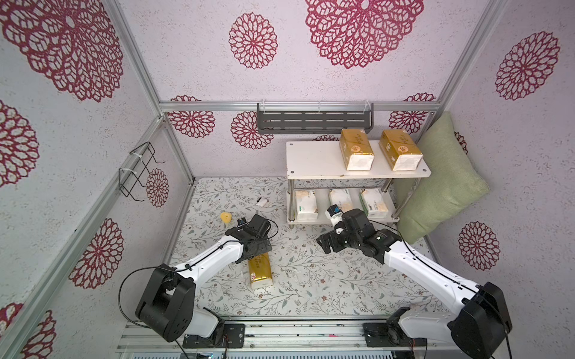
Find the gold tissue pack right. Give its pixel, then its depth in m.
(402, 153), 0.721 m
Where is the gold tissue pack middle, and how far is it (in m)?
(357, 150), 0.727 m
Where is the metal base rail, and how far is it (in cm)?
(331, 337), 76.5 cm
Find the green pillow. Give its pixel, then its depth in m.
(455, 182), 0.741 m
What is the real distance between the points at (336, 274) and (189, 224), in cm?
70.4
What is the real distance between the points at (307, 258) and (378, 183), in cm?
59.9
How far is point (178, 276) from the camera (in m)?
0.458
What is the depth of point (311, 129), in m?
0.956
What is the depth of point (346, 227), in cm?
66.0
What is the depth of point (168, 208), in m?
1.055
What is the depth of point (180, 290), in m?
0.424
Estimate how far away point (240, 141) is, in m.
1.109
